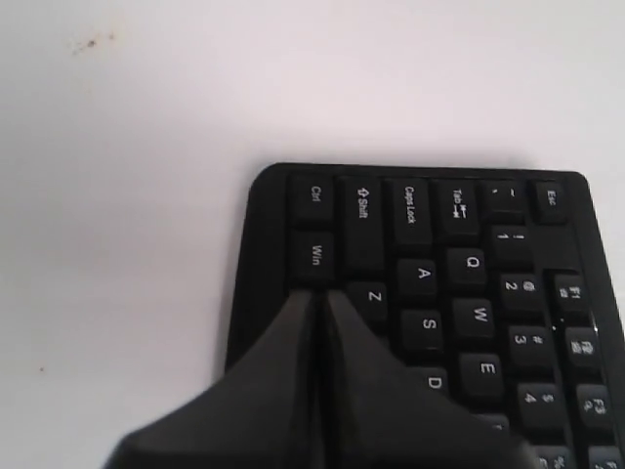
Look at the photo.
For point (490, 416) and point (30, 158), which is farther from the camera? Format: JSON
Answer:
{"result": "point (30, 158)"}
Give the depth of point (597, 237) relative to the camera. Answer in centimeters. Format: JSON
Answer:
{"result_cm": 19.3}
What depth does the camera see point (320, 196) at? Answer in centimeters. Format: JSON
Answer:
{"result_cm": 18.9}
From this vantage point, how far off is point (172, 21)? Answer in centimeters. Format: JSON
Answer:
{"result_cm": 23.7}
How far is it from point (553, 77) over to point (320, 196)? Answer in centimeters. Format: JSON
Answer:
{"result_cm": 14.7}
